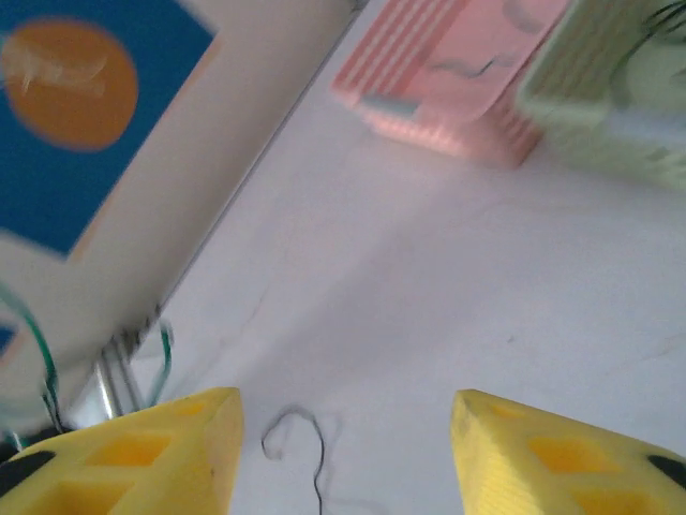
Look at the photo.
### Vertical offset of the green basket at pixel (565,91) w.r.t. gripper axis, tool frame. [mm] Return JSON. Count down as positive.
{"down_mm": -43}

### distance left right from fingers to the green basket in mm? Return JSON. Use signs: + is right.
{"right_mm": 160}

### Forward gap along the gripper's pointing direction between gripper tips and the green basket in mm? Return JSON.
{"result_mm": 260}

